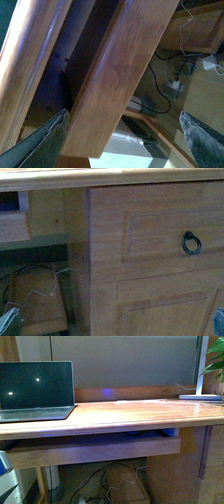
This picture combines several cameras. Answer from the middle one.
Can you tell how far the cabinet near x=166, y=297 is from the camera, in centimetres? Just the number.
55.8
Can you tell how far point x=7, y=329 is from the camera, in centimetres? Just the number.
8.3
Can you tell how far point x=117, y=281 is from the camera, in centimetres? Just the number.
48.8
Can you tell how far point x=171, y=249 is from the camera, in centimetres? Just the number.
48.7
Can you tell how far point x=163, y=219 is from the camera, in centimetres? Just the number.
44.5
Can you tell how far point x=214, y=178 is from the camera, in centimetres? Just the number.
42.3
